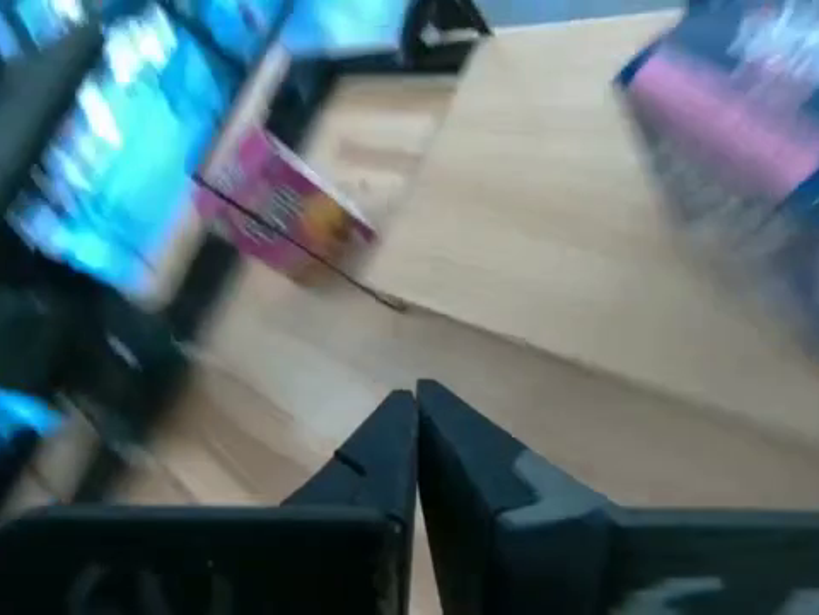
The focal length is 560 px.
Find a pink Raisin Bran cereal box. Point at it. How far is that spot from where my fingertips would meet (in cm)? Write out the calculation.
Where the fingertips would meet: at (411, 402), depth: about 10.9 cm
Pink Raisin Bran cereal box: at (307, 231), depth: about 40.7 cm
Ahead = object depth - fingertip depth = 40.7 - 10.9 = 29.8 cm
Right of the fingertips: about -4.7 cm
Down from the fingertips: about -7.5 cm
Distance = sqrt(ahead^2 + right^2 + down^2) = sqrt(29.8^2 + (-4.7)^2 + (-7.5)^2) = 31.1 cm
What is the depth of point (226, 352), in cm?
51.2
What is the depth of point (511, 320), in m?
0.29
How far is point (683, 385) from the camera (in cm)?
22.8
